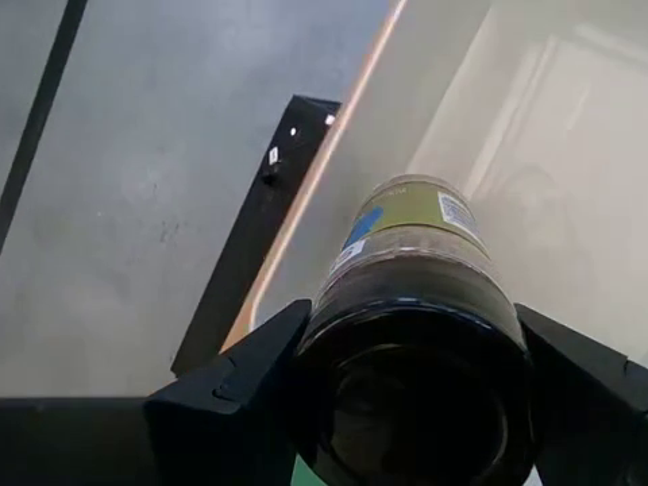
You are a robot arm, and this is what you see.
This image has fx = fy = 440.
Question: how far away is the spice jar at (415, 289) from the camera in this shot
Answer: 2.8 inches

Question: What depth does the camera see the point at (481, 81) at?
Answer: 6.9 inches

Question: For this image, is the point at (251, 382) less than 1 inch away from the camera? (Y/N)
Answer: N

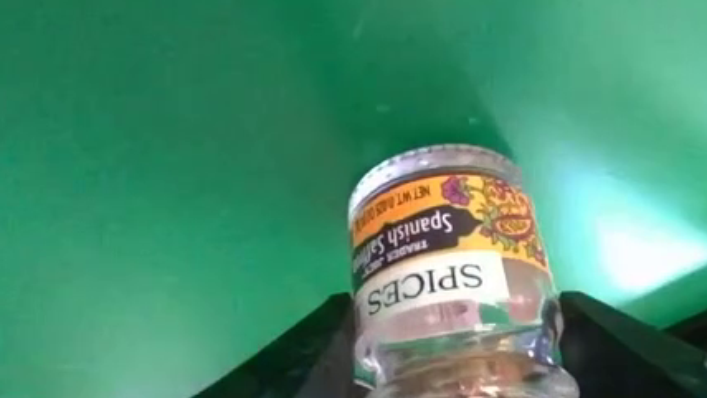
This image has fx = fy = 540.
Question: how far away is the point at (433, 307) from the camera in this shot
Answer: 3.5 inches

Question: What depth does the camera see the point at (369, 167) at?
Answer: 4.8 inches

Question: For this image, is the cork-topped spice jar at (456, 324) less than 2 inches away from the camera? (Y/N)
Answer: N

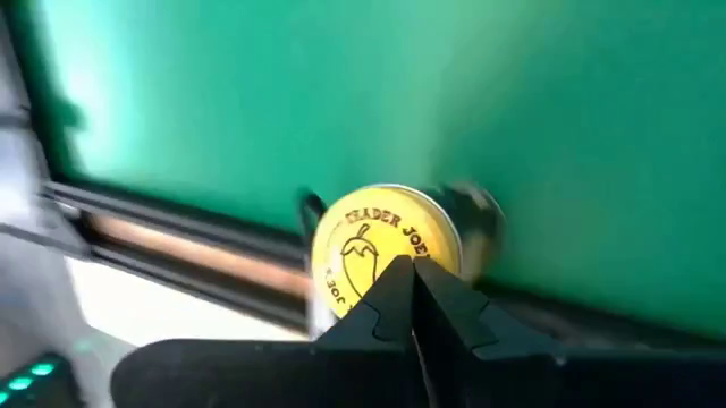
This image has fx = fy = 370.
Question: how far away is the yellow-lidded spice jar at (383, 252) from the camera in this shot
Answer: 4.1 inches

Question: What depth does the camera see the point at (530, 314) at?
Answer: 7.8 inches

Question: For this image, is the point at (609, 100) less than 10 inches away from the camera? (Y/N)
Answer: Y

